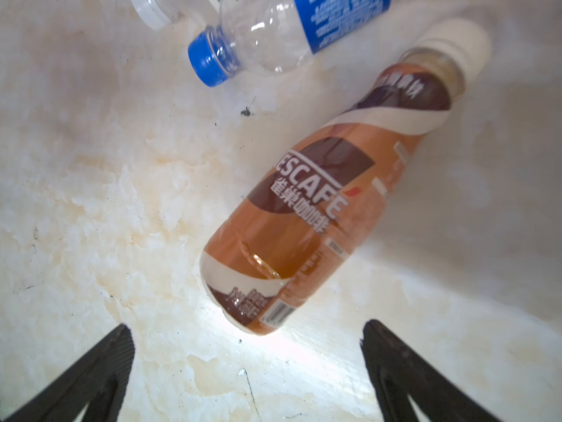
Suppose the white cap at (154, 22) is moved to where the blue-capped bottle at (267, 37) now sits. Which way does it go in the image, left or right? right
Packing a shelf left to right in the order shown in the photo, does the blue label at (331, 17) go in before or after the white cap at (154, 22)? after
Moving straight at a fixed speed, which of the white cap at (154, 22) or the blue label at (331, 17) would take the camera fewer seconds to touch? the blue label
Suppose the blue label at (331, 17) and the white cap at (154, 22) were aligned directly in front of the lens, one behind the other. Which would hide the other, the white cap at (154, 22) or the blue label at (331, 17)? the blue label
